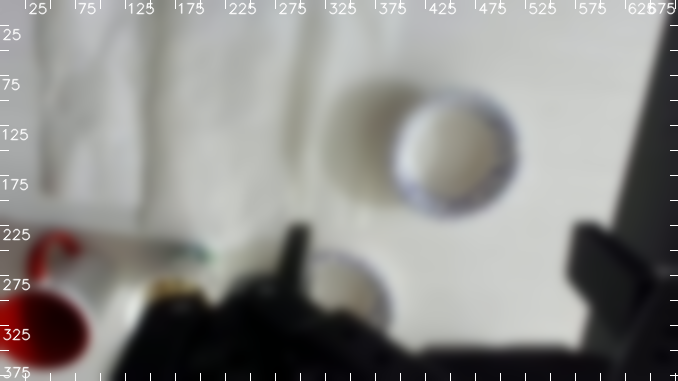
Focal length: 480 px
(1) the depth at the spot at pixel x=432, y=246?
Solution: 23.0in.
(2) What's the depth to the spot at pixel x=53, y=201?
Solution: 21.7in.
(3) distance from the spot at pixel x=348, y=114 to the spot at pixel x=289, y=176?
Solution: 3.9in.
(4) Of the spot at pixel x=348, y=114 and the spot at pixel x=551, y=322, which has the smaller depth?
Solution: The spot at pixel x=348, y=114.
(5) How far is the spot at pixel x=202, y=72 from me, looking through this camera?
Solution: 20.3in.
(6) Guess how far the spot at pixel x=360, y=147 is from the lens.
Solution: 21.5in.
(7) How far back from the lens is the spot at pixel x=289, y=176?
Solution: 21.7in.
